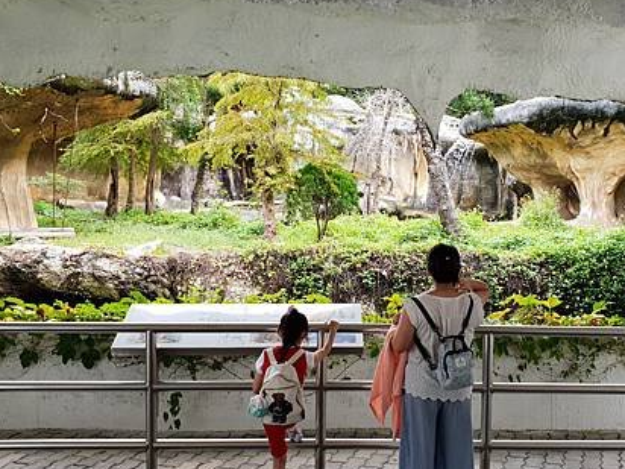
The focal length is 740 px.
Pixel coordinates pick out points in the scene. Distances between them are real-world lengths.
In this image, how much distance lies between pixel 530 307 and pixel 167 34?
3.67 metres

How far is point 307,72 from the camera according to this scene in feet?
16.2

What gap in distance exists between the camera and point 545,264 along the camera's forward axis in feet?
26.2

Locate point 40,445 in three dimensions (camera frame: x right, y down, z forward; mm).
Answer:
(-1461, 1135, 4027)

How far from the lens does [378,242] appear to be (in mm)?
9777

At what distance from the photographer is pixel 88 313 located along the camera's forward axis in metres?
5.81

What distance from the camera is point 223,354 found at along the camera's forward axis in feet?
14.7

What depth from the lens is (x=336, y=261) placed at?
862 centimetres

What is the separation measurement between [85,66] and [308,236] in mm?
6617

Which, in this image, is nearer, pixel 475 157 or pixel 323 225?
pixel 323 225

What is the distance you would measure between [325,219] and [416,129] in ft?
23.4

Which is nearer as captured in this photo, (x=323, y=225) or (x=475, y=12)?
(x=475, y=12)

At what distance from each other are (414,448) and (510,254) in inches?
204

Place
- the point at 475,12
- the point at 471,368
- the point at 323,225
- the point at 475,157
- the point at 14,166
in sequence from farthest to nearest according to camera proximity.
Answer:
1. the point at 475,157
2. the point at 14,166
3. the point at 323,225
4. the point at 475,12
5. the point at 471,368

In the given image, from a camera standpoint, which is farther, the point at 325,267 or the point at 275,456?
the point at 325,267

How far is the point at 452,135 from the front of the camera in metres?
18.6

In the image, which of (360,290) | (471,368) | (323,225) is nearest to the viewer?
(471,368)

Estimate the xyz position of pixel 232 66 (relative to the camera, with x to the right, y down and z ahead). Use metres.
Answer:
(-0.52, -1.11, 4.90)

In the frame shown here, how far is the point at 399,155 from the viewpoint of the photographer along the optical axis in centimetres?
1888

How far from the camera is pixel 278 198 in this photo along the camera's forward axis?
43.5ft

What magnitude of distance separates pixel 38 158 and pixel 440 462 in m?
15.9

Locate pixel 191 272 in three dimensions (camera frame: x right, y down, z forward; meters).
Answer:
(-1.51, 0.48, 9.33)

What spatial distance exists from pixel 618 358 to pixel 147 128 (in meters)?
10.8
